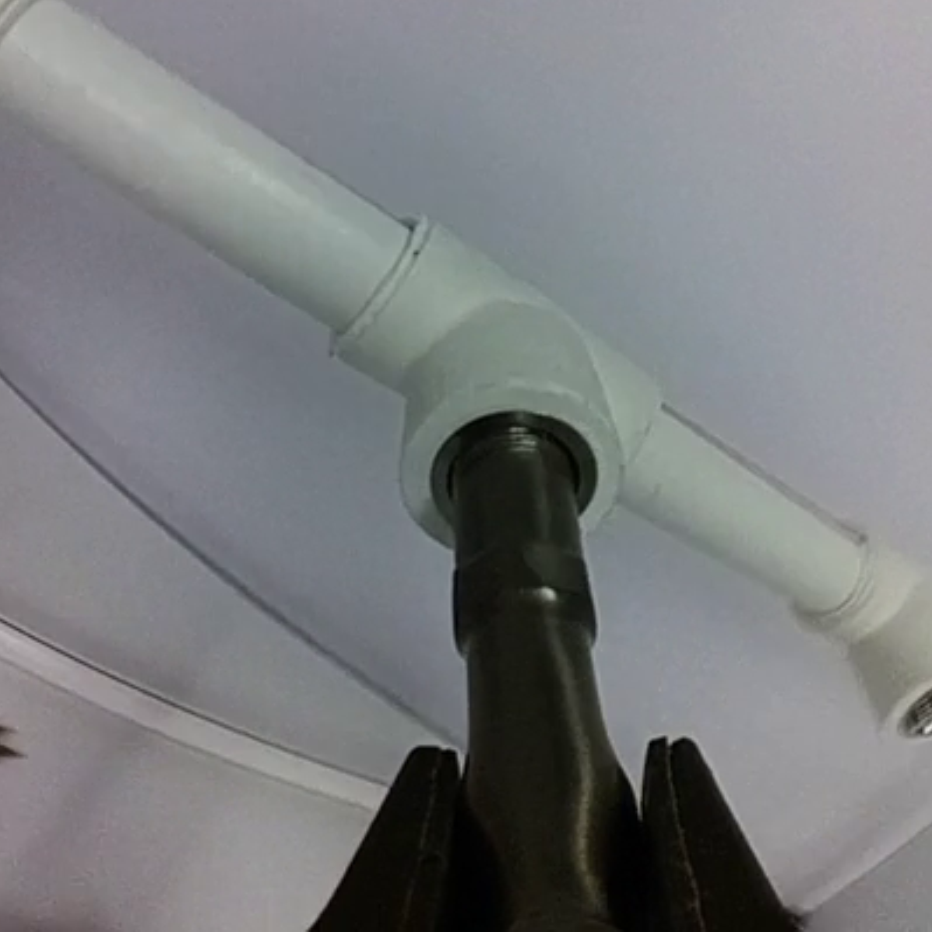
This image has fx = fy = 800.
Starting a slow upward pan at the bottom of the picture, which would a viewer see before the other: the tee located at (498, 395) or the white rail located at (183, 150)?
a: the tee
b: the white rail
a
If things can only be pushed rightward in the camera's view, which of the tee located at (498, 395) or the white rail located at (183, 150) should be pushed to widen the gap between them?
a: the white rail
b: the tee
b
If the tee located at (498, 395) had been mistakenly moved to exactly where the white rail located at (183, 150) is, which way would it need to go back in the image, left or right?
a: right
b: left
a
Trimming the image from the bottom edge upward, which of the tap located at (524, 606) or the white rail located at (183, 150) stays visible longer?
a: the white rail
b: the tap
a
